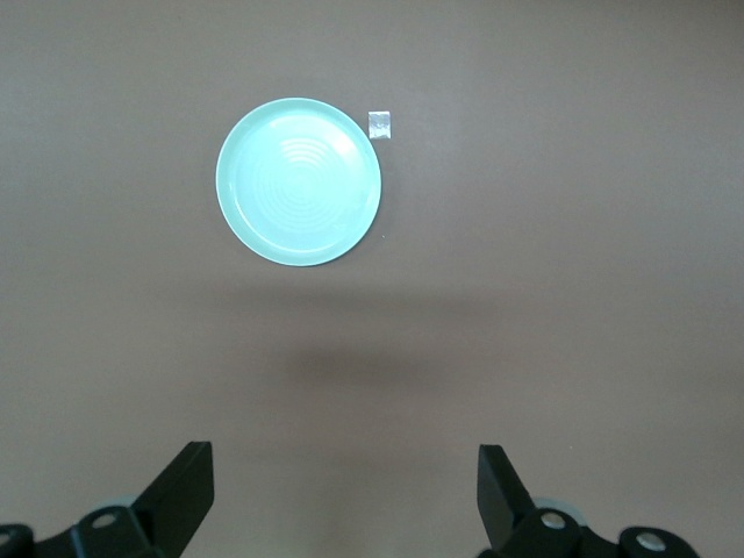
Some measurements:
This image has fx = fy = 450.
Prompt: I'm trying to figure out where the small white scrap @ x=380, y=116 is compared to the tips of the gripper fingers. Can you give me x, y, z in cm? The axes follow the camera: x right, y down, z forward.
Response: (1.6, -25.0, 34.0)

